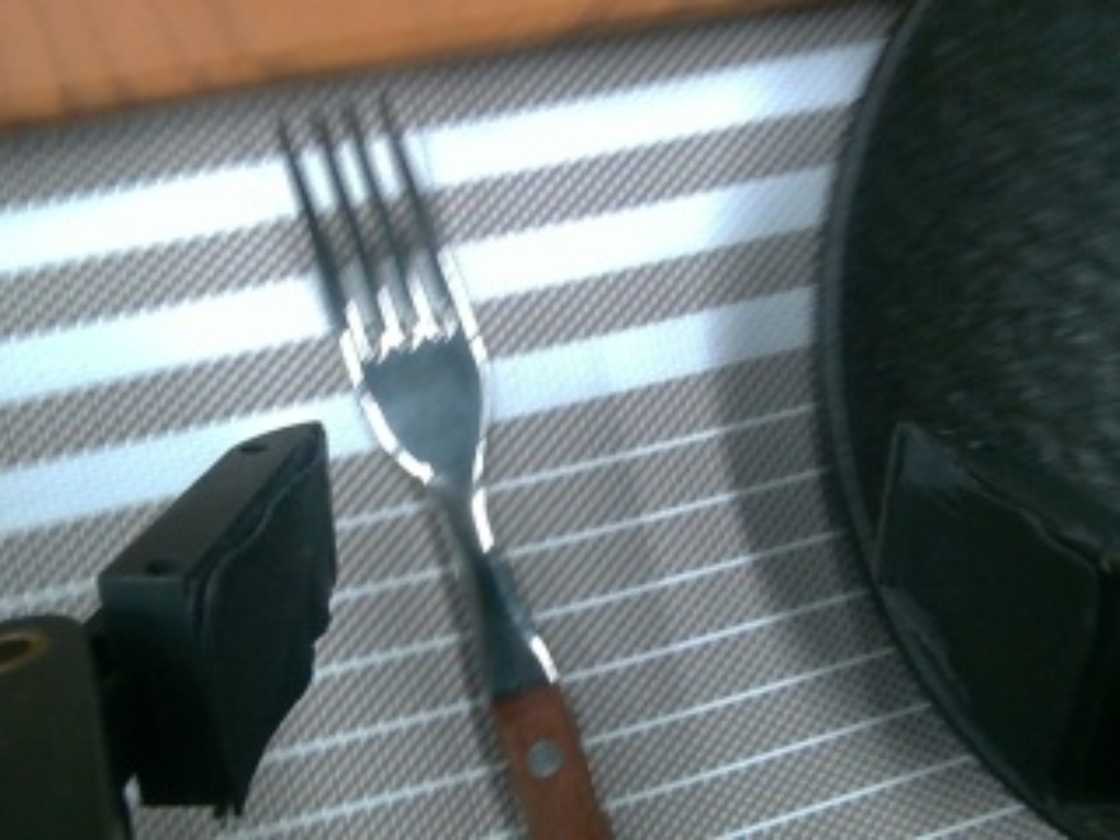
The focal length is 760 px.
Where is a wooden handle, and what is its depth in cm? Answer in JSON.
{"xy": [547, 764], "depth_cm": 13.6}
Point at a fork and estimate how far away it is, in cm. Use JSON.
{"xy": [397, 302], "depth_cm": 14.1}
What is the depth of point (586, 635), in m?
0.145
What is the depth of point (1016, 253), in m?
0.143
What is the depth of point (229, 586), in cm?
6.9
